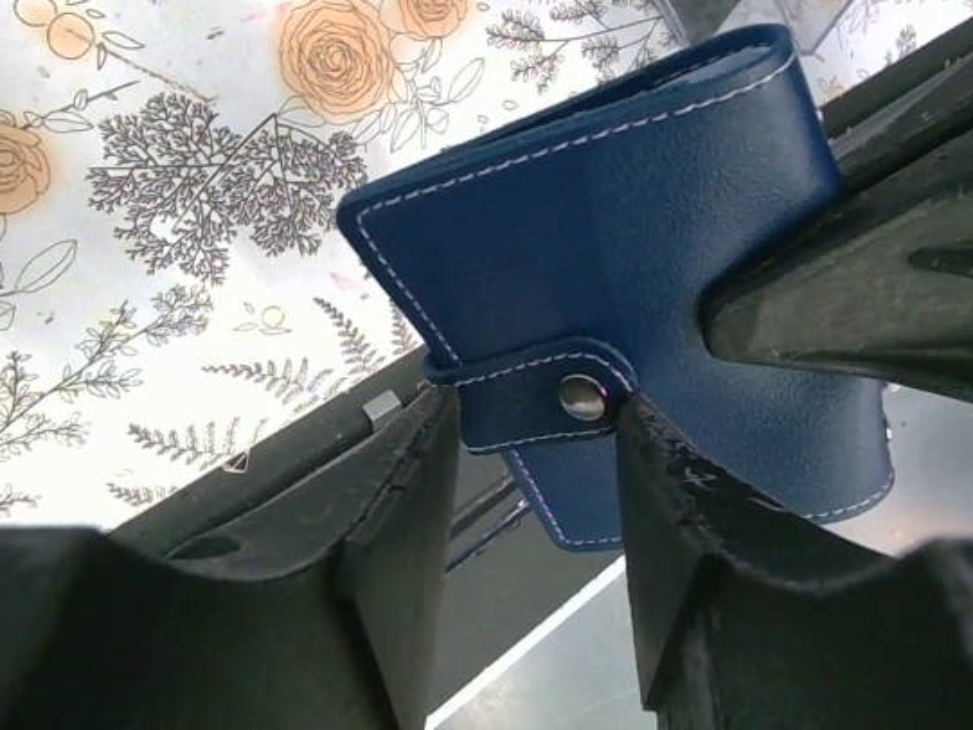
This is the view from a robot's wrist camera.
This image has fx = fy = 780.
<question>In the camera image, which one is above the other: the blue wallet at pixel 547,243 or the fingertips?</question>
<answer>The blue wallet at pixel 547,243.</answer>
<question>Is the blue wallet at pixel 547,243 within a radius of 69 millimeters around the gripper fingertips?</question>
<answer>Yes.</answer>
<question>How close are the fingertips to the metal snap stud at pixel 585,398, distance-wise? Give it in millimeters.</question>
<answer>15</answer>
